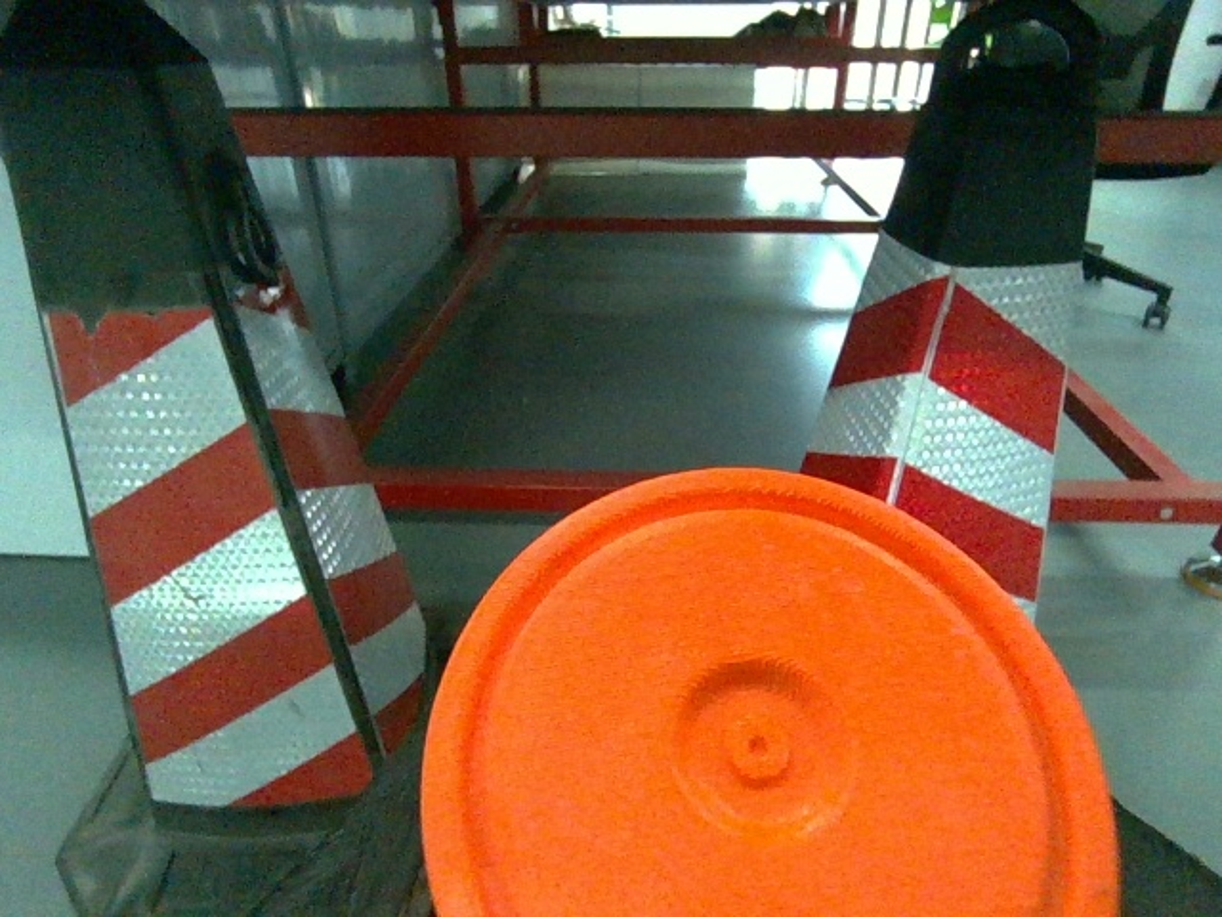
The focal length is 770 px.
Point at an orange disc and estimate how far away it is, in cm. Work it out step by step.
Location: (739, 696)
Edges: (440, 693), (1072, 693)
Size in pixels = 1072 − 440 = 632 px
Real size ≈ 5.3 cm
Depth = focal length × real size ÷ size in pixels = 770 × 5.3 ÷ 632 = 6.5 cm
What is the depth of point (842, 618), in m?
0.064
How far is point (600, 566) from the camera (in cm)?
6.5
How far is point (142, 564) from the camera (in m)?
0.529
